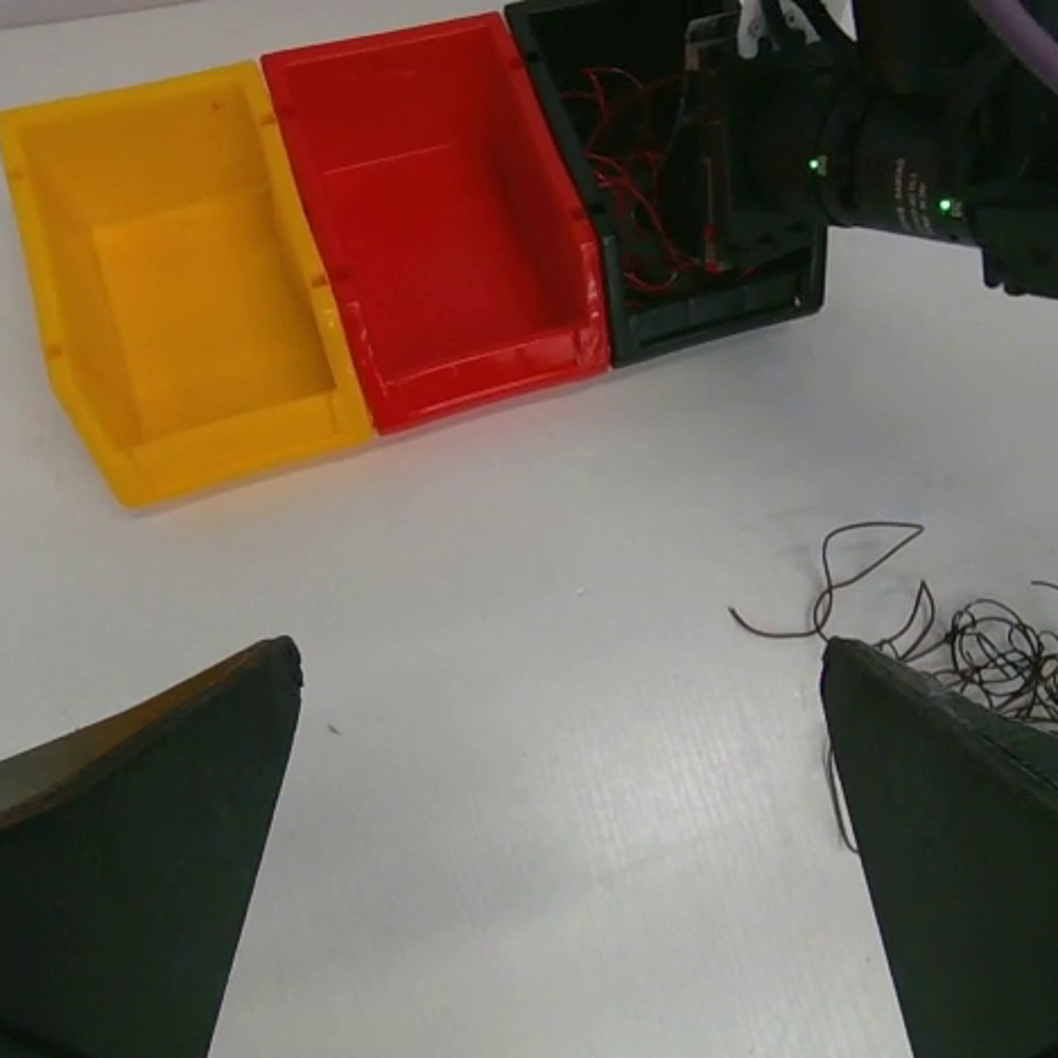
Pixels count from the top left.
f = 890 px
Q: Fingers open to 0.3 metres. Is the yellow bin at column 179, row 295 narrow enough for them?
(A) No
(B) Yes
A: B
Q: The black bin at column 722, row 306 is the destination. Which way should the yellow bin at column 179, row 295 be pushed: left or right?
(A) left
(B) right
A: B
